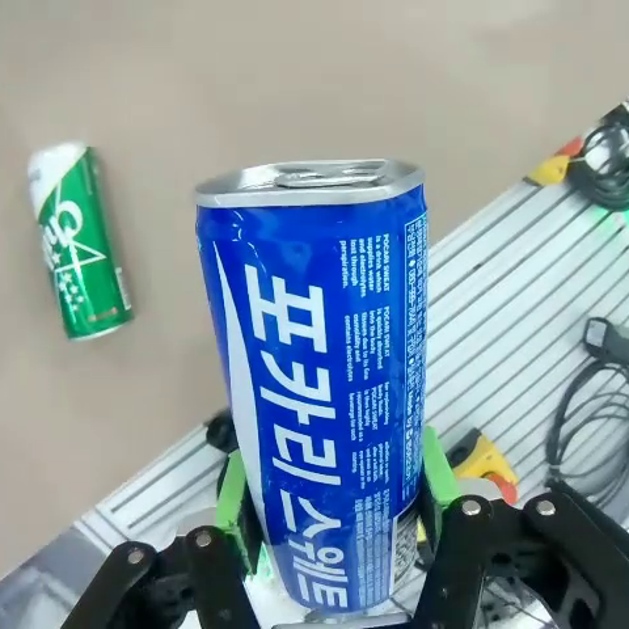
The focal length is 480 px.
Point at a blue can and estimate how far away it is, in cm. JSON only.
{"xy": [313, 248], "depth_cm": 8.2}
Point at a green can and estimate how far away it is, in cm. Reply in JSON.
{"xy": [87, 278], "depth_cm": 29.0}
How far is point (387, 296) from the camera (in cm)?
8.9
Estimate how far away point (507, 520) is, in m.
0.099
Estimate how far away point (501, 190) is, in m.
0.383
